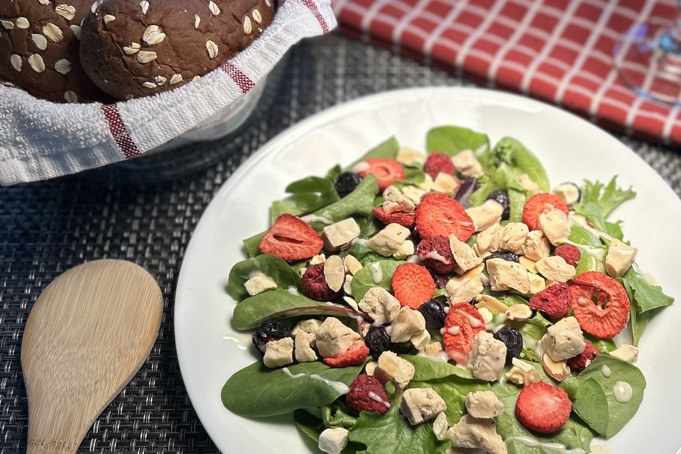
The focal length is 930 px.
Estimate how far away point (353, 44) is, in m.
0.614
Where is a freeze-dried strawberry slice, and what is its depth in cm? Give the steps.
Position in the image: (606, 306)
Edges: (582, 273), (617, 335)
Apparent size = √((617 − 582)² + (335 − 273)²) = 71 px
Actual size ≈ 3.2 cm
Depth = focal length × actual size ÷ apparent size = 930 × 3.2 ÷ 71 = 41.9 cm
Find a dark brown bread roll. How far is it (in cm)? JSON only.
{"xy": [170, 32], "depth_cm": 42.8}
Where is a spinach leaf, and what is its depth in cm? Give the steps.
Position in the image: (283, 389)
Edges: (220, 397), (358, 375)
Apparent size = √((358 − 220)² + (397 − 375)²) = 140 px
Actual size ≈ 6.0 cm
Depth = focal length × actual size ÷ apparent size = 930 × 6.0 ÷ 140 = 39.9 cm
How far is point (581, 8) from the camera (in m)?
0.622
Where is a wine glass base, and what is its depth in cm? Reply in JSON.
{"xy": [675, 68], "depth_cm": 57.8}
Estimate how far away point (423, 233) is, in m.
0.440
